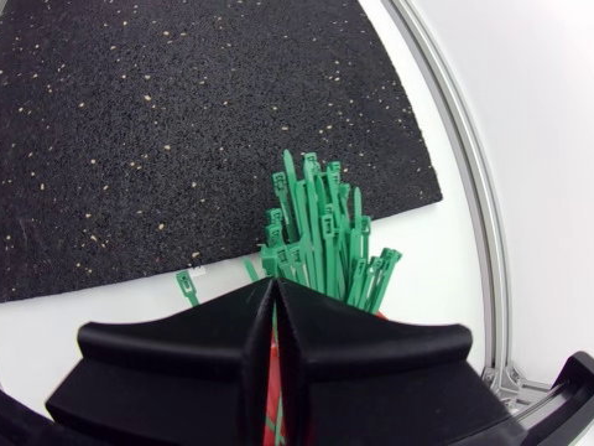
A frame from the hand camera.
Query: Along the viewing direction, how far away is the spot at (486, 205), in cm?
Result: 35.0 cm.
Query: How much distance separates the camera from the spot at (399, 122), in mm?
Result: 327 mm.
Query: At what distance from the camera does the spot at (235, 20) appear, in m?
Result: 0.266 m.
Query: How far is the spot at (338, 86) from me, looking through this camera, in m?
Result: 0.300 m.
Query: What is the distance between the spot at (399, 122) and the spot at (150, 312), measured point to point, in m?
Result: 0.349 m.
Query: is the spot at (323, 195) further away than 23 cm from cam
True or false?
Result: False.
